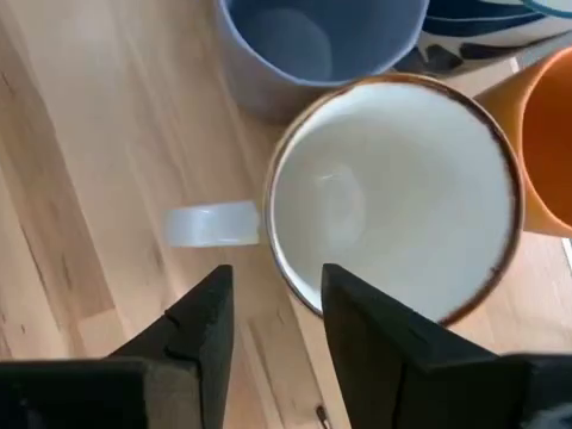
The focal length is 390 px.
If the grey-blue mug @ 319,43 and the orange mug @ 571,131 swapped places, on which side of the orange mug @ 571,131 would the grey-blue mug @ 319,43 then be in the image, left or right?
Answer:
right
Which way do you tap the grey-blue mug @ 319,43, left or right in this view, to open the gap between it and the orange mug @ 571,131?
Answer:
left
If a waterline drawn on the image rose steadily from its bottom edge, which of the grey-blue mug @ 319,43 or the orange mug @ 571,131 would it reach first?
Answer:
the orange mug
